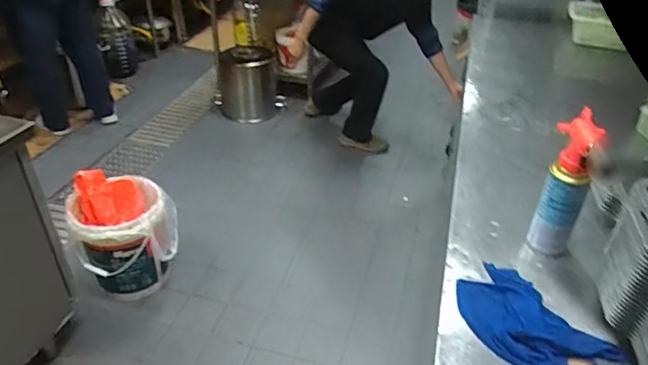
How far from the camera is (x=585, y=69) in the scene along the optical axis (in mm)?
2099

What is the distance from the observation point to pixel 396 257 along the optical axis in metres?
2.011

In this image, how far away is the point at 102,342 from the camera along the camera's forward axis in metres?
1.717

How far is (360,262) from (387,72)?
1.324 metres

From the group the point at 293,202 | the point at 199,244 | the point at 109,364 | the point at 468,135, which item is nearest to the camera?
the point at 468,135

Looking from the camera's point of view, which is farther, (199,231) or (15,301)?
(199,231)

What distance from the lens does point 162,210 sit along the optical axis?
1675 millimetres

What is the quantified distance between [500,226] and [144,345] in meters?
1.311

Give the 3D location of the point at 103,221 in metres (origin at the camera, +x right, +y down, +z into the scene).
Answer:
(-0.749, 0.132, 1.698)

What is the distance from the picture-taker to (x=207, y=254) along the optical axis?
82.77 inches

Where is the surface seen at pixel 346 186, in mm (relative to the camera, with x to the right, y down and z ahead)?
(110, 18, 2510)

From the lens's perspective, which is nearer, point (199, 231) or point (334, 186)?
point (199, 231)

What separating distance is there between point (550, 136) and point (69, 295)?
1.490 m

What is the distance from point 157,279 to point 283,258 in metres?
0.510

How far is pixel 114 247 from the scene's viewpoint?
5.526 ft

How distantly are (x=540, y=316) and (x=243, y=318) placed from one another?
1286mm

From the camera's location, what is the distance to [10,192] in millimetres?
1355

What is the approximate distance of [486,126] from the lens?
4.331 feet

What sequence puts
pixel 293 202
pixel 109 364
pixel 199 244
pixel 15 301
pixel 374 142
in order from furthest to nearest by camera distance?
pixel 374 142
pixel 293 202
pixel 199 244
pixel 109 364
pixel 15 301

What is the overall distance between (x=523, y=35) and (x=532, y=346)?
1.869m

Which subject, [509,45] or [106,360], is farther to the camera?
[509,45]

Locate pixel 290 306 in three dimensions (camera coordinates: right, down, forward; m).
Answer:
(-0.124, 0.461, 1.864)

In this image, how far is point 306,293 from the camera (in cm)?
191.3
